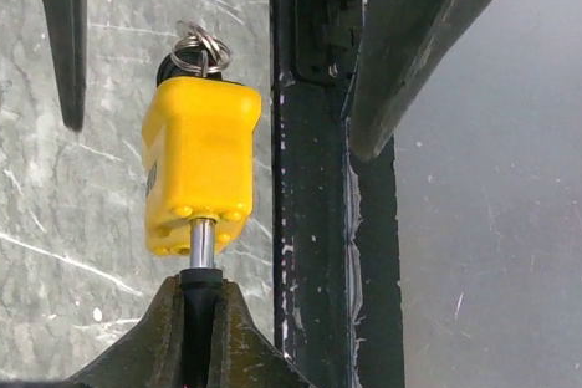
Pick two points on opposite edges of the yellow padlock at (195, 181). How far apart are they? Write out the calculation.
Physical span ~ 4.4 cm
Edge pixels: (189, 252), (205, 78)
Apparent span = sqrt((205 - 189)**2 + (252 - 78)**2) = 175 px
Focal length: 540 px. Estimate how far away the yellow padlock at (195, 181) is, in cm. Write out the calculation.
Depth = focal length * physical span / apparent span = 540 * 4.4 / 175 = 13.6 cm
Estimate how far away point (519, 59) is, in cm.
56.9
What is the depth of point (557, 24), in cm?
60.7
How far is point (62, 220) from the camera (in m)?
0.35
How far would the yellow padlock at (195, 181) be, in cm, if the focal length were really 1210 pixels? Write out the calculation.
Depth = focal length * physical span / apparent span = 1210 * 4.4 / 175 = 30.4 cm
